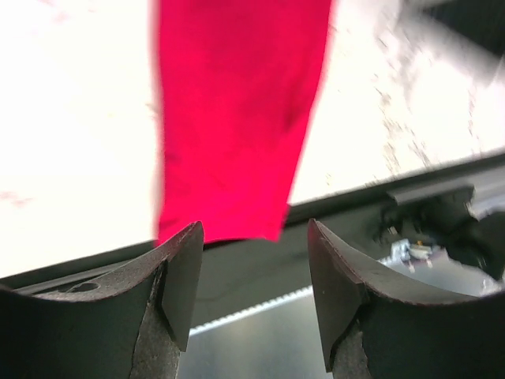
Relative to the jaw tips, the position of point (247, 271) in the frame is lower.
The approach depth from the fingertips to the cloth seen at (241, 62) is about 204mm.
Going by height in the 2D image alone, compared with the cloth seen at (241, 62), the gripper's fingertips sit lower.
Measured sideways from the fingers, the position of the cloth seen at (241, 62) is 13mm left.
